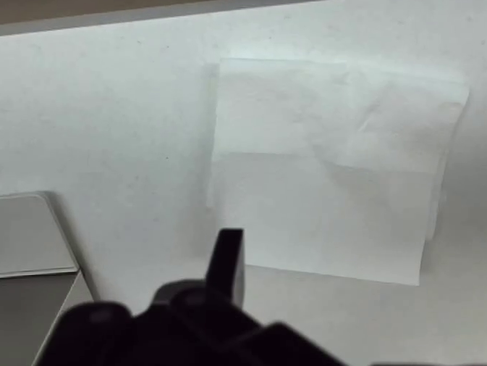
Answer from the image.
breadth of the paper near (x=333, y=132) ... 219 mm.
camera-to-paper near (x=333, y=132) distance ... 486 mm.
